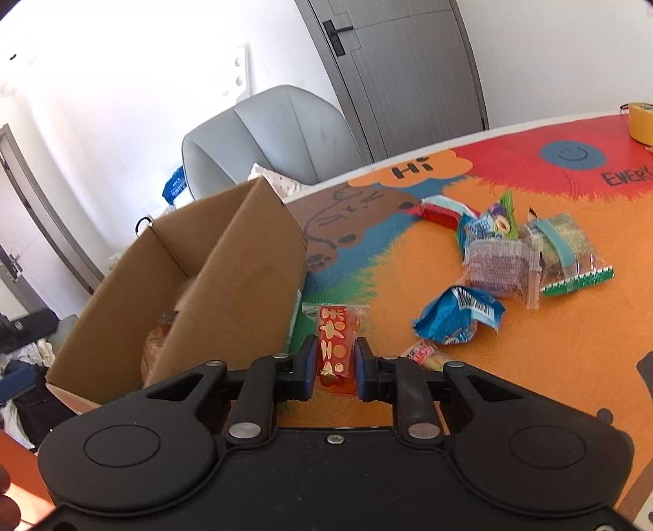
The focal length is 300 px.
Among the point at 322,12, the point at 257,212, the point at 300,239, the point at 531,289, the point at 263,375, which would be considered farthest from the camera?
the point at 322,12

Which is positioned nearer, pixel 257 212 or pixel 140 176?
pixel 257 212

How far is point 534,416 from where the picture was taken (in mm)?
54

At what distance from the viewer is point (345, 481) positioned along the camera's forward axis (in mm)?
43

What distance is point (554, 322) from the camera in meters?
0.153

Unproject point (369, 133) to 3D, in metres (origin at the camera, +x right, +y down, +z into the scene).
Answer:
(0.200, -0.808, 1.680)

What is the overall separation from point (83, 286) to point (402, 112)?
293.0 centimetres

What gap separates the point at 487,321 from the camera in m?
0.151

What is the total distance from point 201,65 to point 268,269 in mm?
1809

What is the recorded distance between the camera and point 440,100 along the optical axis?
1.531 m

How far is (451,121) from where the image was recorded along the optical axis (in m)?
1.614

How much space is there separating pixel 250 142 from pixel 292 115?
13.9 cm

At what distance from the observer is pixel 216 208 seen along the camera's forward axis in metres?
0.252

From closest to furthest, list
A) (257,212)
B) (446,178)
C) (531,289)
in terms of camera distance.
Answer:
(531,289) < (257,212) < (446,178)

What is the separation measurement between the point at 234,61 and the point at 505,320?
178.2 cm

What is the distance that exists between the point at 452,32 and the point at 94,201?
2.793 m

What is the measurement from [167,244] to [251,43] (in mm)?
1616

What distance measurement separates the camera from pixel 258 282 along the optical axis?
0.181 metres

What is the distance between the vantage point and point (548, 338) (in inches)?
5.84

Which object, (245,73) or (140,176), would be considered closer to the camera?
(245,73)

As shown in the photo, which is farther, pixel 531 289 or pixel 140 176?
pixel 140 176

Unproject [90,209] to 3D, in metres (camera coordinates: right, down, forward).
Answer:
(-2.030, -0.497, 1.881)

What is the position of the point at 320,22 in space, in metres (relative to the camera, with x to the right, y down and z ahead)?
(-0.081, -1.331, 1.242)
